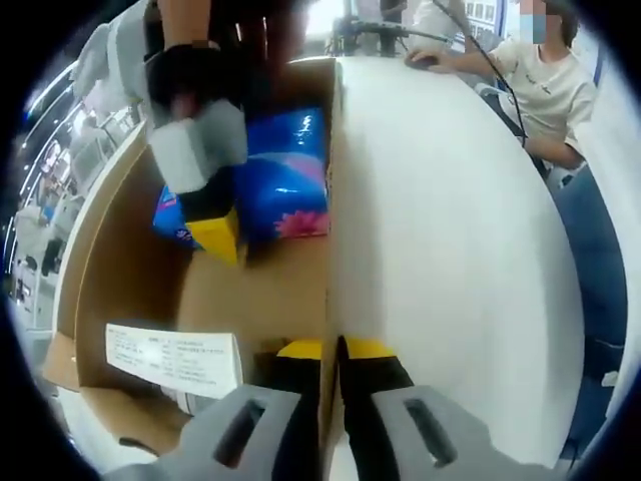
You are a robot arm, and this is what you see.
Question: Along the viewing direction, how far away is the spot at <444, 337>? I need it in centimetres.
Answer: 11.8 centimetres

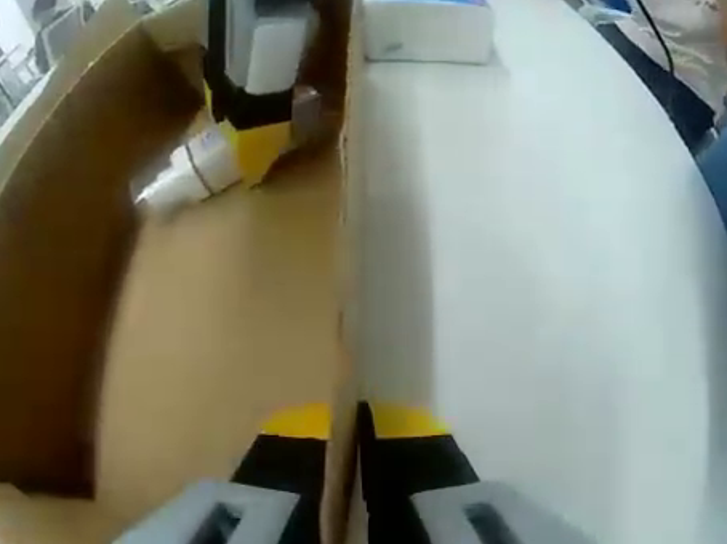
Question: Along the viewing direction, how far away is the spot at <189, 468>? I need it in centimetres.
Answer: 11.6 centimetres

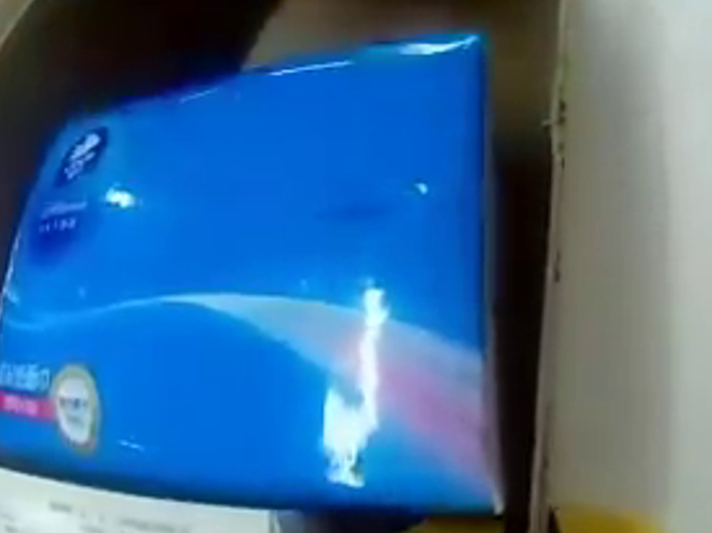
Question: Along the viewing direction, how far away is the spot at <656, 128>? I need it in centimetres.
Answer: 14.7 centimetres

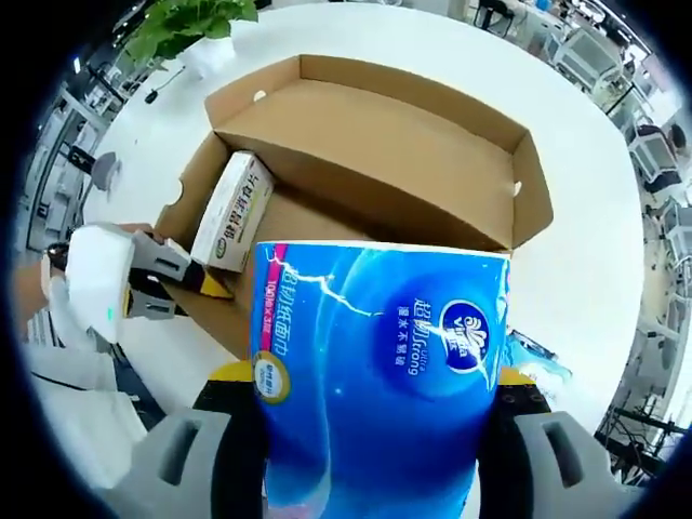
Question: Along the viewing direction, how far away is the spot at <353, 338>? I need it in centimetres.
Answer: 6.2 centimetres

